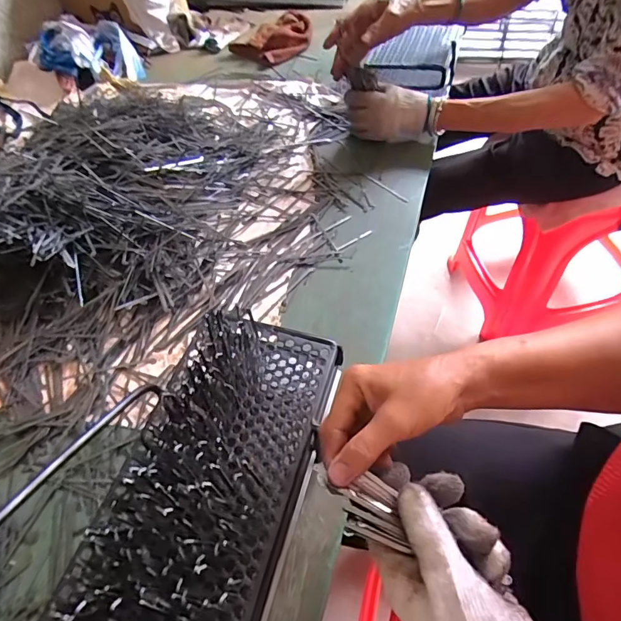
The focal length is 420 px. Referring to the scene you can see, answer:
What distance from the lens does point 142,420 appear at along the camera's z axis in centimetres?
48.3

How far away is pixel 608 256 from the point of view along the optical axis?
121.5cm

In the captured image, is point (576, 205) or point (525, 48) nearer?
point (576, 205)

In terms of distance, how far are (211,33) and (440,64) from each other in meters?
0.696

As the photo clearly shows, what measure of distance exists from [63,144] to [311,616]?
28.89 inches

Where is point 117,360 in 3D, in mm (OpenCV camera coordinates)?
(-243, 62, 536)

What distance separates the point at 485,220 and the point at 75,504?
3.986ft

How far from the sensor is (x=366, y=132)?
2.439 feet

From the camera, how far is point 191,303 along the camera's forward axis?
0.578m

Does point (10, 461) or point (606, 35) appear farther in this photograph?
point (606, 35)

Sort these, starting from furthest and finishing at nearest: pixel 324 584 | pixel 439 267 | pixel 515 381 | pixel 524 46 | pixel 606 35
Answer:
pixel 524 46 > pixel 439 267 > pixel 606 35 > pixel 324 584 > pixel 515 381

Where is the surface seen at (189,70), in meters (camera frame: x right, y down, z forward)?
(-0.312, -0.622, 1.089)

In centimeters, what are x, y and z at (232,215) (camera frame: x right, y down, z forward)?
(-12.7, -15.5, 68.4)

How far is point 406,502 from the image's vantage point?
0.919 ft

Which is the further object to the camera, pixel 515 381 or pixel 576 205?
pixel 576 205

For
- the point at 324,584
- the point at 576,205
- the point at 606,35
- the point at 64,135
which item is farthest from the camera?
the point at 576,205

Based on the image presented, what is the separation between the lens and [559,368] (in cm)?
32.2

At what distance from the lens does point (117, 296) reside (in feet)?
1.875

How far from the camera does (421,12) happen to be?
2.312ft

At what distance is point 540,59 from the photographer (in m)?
0.822

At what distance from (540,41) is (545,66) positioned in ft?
5.660

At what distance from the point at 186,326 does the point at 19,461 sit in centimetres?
22.9

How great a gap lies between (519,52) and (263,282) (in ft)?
7.606
